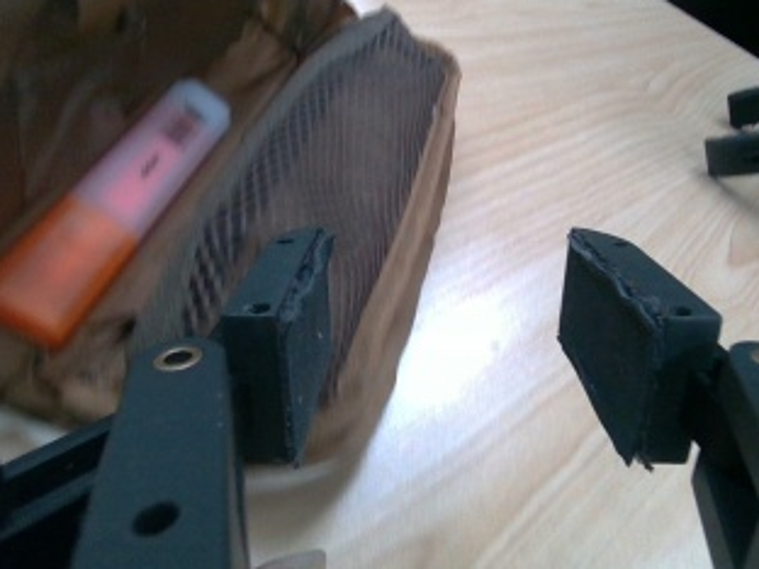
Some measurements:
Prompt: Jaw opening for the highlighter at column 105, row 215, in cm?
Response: Roughly 2.5 cm.

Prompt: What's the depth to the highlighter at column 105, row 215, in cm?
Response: The depth is 17.2 cm.

